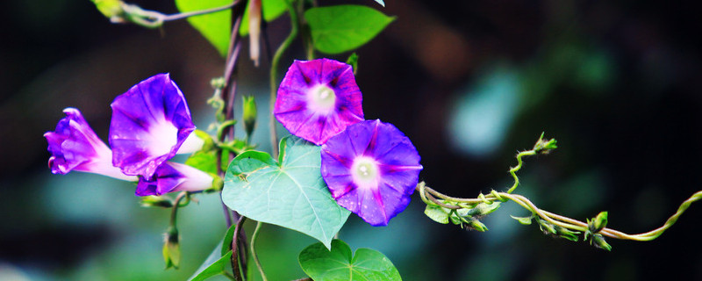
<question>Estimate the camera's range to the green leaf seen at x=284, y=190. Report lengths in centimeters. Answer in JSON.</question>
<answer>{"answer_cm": 30.3}</answer>
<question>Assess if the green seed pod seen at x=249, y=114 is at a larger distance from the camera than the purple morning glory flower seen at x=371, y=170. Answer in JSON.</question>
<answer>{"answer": true}</answer>
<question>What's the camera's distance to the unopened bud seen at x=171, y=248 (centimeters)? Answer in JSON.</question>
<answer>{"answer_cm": 38.0}</answer>
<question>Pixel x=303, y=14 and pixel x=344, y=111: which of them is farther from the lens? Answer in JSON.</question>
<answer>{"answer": "pixel x=303, y=14"}</answer>
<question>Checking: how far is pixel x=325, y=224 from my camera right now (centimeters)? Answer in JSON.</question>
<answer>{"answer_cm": 29.3}</answer>
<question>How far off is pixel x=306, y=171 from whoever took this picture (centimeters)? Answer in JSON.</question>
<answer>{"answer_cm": 31.1}</answer>
